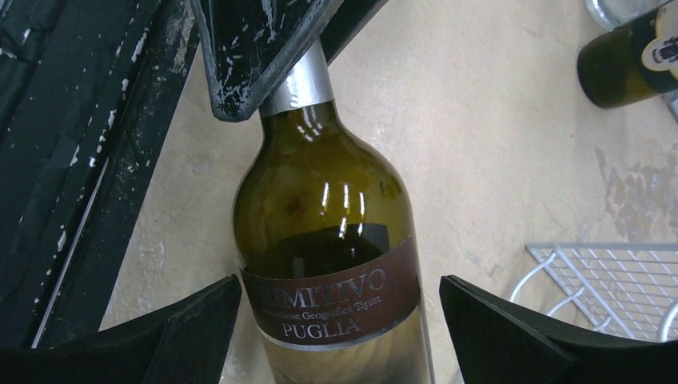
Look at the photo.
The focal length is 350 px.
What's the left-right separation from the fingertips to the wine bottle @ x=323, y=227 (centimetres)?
Left 0.5 centimetres.
